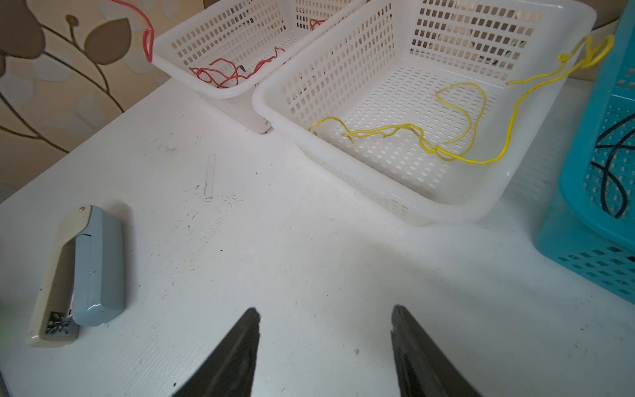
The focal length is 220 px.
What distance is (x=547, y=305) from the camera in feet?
0.675

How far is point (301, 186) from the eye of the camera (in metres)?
0.314

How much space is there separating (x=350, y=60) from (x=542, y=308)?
0.360 meters

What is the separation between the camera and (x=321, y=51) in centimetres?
30.1

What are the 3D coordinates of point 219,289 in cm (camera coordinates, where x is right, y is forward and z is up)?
(-12.2, 25.5, -10.4)

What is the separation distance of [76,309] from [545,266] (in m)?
0.481

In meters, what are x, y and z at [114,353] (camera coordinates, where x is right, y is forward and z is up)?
(-0.224, 0.236, -0.159)

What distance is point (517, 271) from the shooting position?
0.733 feet

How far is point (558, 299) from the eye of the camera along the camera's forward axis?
0.680ft

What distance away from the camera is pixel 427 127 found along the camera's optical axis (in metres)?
0.329

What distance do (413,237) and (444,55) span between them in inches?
12.18

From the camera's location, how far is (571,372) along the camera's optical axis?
7.14 inches

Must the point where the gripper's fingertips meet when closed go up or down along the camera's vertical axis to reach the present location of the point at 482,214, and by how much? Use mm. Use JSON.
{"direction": "up", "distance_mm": 37}

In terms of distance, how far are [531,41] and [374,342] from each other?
16.14 inches

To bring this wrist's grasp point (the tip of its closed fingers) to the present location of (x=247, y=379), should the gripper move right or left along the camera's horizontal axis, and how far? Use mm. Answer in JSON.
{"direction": "left", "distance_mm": 28}

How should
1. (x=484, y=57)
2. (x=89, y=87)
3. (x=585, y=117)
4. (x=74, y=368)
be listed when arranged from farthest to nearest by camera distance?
(x=89, y=87)
(x=484, y=57)
(x=74, y=368)
(x=585, y=117)

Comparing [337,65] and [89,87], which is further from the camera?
[89,87]

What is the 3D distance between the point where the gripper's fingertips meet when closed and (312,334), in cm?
15.0

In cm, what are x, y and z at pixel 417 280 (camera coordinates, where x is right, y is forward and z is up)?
(9.6, 23.2, -8.6)

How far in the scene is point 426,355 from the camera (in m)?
0.068

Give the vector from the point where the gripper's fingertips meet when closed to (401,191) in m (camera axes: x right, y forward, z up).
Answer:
(0.058, 0.074, 0.051)

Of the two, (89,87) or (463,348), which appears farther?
(89,87)

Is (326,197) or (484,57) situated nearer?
(326,197)

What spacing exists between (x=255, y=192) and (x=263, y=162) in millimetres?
51

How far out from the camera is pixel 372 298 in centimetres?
22.9

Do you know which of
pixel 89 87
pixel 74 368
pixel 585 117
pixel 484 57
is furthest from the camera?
pixel 89 87

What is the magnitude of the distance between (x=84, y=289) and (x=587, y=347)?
486 mm
